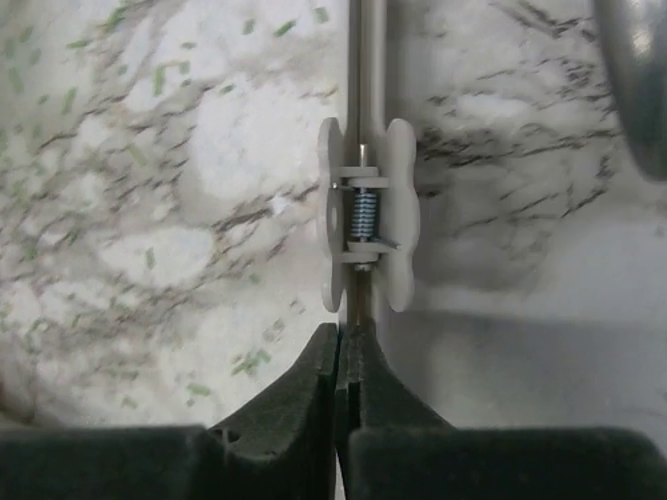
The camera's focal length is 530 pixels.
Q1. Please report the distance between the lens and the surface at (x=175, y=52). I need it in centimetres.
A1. Relative to the camera, the surface at (x=175, y=52) sits at a depth of 20.2 cm.

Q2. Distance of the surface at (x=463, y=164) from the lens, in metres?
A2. In this image, the depth of the surface at (x=463, y=164) is roughly 0.147 m.

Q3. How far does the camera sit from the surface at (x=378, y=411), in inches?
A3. The z-distance from the camera to the surface at (x=378, y=411) is 3.3 in.

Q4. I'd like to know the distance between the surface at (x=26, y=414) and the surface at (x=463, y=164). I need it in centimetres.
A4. Going straight from the surface at (x=26, y=414) to the surface at (x=463, y=164) covers 30.4 cm.

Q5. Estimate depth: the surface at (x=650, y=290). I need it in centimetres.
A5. From the viewpoint of this photo, the surface at (x=650, y=290) is 12.6 cm away.

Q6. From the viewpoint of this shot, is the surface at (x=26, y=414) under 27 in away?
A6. Yes.

